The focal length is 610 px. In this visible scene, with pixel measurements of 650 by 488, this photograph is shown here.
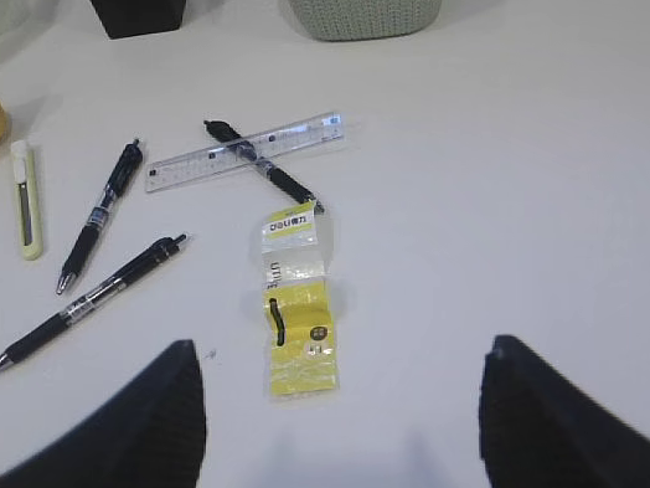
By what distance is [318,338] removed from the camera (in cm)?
37.4

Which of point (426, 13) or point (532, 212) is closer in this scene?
point (532, 212)

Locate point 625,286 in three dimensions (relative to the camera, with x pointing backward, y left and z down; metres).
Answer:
(-0.361, -0.179, 0.025)

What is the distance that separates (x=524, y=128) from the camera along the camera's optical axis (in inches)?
17.69

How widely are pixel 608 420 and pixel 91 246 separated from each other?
41.7 centimetres

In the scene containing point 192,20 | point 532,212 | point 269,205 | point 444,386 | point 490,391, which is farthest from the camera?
point 192,20

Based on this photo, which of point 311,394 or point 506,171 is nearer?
point 311,394

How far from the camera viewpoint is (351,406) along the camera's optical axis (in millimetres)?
348

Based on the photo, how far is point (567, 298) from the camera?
36.3 centimetres

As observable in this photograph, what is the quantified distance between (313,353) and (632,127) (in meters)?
0.279

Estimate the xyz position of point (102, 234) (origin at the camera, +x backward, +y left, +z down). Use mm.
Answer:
(-461, 166, -8)

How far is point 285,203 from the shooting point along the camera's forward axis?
447 mm

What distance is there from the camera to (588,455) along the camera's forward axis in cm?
7.8

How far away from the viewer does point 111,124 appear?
536 mm

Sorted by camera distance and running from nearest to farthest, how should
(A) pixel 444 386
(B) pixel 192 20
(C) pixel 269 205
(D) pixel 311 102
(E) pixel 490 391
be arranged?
(E) pixel 490 391
(A) pixel 444 386
(C) pixel 269 205
(D) pixel 311 102
(B) pixel 192 20

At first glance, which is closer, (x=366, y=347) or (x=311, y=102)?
(x=366, y=347)

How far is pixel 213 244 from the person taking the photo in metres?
0.437

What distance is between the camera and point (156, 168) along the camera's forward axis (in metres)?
0.491

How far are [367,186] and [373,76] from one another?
12.5 centimetres

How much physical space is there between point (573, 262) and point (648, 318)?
0.052 m

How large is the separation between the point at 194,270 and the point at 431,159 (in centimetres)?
18.8

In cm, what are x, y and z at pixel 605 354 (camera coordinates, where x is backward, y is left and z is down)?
(-33.9, -15.7, 6.1)

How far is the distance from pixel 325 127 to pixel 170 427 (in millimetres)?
387
